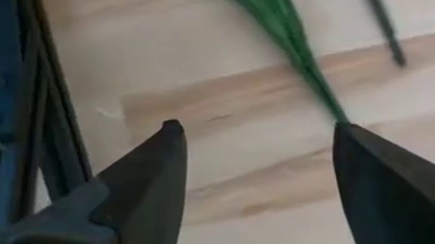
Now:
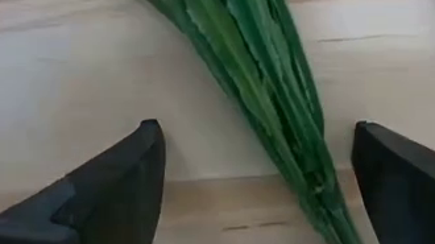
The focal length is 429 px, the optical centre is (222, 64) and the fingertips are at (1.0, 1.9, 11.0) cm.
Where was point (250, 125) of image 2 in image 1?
[273, 41]
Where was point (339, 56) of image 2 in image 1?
[309, 4]
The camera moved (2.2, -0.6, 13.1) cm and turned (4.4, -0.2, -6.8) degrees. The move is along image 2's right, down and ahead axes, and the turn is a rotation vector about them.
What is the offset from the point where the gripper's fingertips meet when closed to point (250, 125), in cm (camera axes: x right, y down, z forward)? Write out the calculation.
Same point in image 1: (273, 41)
Lens distortion: small
With the camera's turn undone = (273, 41) rotated by (-4.4, 0.2, 6.8) degrees = (275, 80)
Shift in y = 80 - 125 = -45 px
Pixels from centre = 80 - 64 = 16 px
Depth = (focal length * move down - pixels from centre * move ahead) / shift = (429 * (-0.6) - 16 * 13.1) / (-45) = (-257.4 - 209.6) / (-45) = -467 / (-45) = 10.4 cm
Right of the camera = (x - centre x) * depth / focal length = (250 - 222) * 10.4 / 429 = 0.7 cm
Down from the camera = (y - centre y) * depth / focal length = (125 - 64) * 10.4 / 429 = 1.5 cm
From the fingertips = (right, down, depth) - fingertips = (0.7, 1.5, 10.4) - (1.0, 1.9, 11.0) = (-0.3, -0.4, -0.6) cm
Between the fingers? yes
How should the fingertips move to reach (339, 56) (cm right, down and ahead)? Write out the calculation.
Same point in image 1: (309, 4)
Lens distortion: small
With the camera's turn undone = (309, 4) rotated by (-4.4, 0.2, 6.8) degrees = (314, 48)
Shift in x = 314 - 339 = -25 px
Pixels from centre = 314 - 222 = 92 px
Depth = (focal length * move right - pixels from centre * move ahead) / shift = (429 * 2.2 - 92 * 13.1) / (-25) = (943.8 - 1205.2) / (-25) = -261.4 / (-25) = 10.5 cm
Right of the camera = (x - centre x) * depth / focal length = (339 - 222) * 10.5 / 429 = 2.9 cm
Down from the camera = (y - centre y) * depth / focal length = (56 - 64) * 10.5 / 429 = -0.2 cm
From the fingertips = (right, down, depth) - fingertips = (2.9, -0.2, 10.5) - (1.0, 1.9, 11.0) = (1.9, -2.1, -0.5) cm
Between the fingers? no
